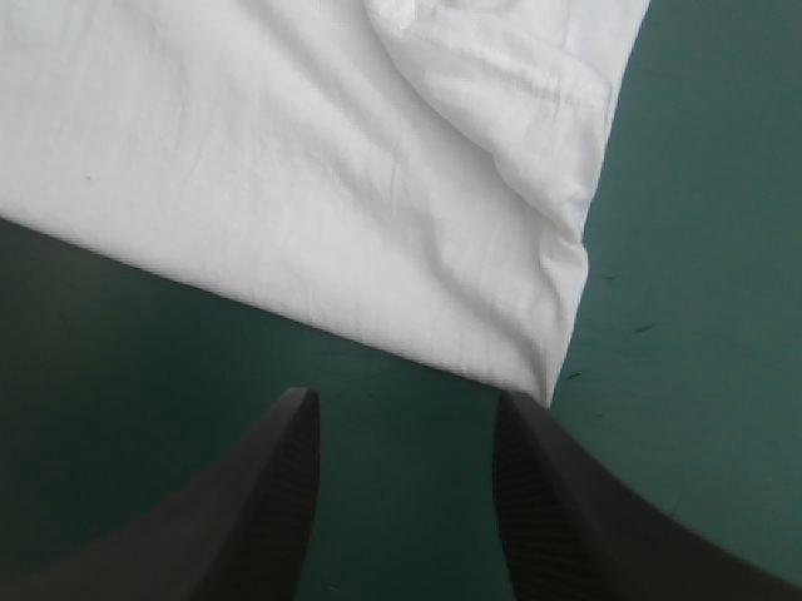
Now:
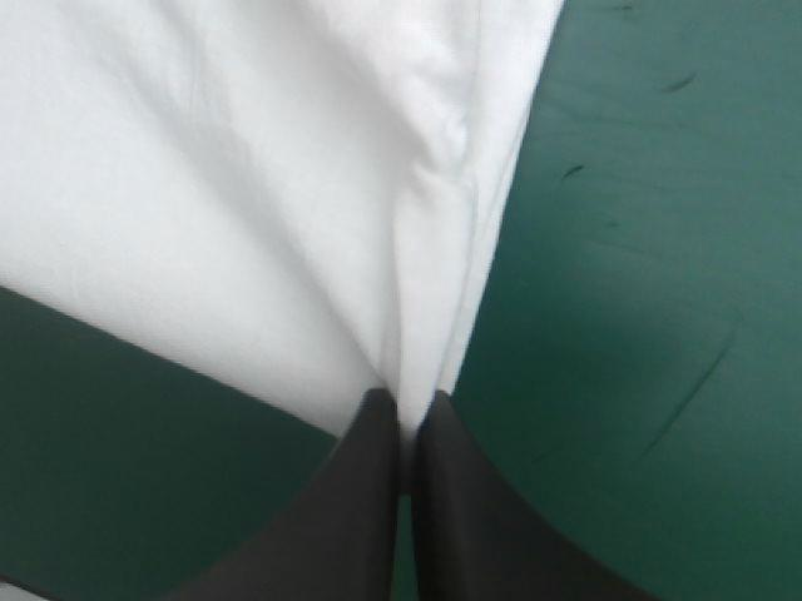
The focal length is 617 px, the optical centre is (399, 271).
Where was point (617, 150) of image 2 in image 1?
[605, 366]
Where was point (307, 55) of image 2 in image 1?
[409, 283]
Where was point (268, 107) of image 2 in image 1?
[377, 312]
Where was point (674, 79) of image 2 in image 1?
[642, 326]
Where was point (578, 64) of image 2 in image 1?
[582, 308]
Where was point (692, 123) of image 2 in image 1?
[653, 354]
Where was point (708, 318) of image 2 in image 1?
[663, 487]
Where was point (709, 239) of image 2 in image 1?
[664, 432]
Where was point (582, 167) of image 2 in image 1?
[582, 374]
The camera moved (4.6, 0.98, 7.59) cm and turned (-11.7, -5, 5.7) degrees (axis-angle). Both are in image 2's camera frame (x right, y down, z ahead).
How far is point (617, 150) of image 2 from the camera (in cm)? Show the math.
Match in image 1: (605, 366)
Lens distortion: small
Corrected for the turn = (605, 366) rotated by (11.7, 5, -5.7) degrees = (668, 216)
Shift in y = 216 − 150 = 66 px
Pixels from centre = 216 − 271 = -55 px
Depth = (focal length × move down − pixels from centre × move ahead) ÷ shift = (617 × 0.98 − (-55) × 7.59) ÷ 66 = (604.66 − (-417.45)) ÷ 66 = 1022.11 ÷ 66 = 15.5 cm
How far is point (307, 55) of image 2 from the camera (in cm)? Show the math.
Match in image 1: (409, 283)
Lens distortion: small
Corrected for the turn = (409, 283) rotated by (11.7, 5, -5.7) degrees = (459, 152)
Shift in x = 459 − 307 = 152 px
Pixels from centre = 459 − 399 = 60 px
Depth = (focal length × move right − pixels from centre × move ahead) ÷ shift = (617 × 4.6 − 60 × 7.59) ÷ 152 = (2838.2 − 455.4) ÷ 152 = 2382.8 ÷ 152 = 15.7 cm
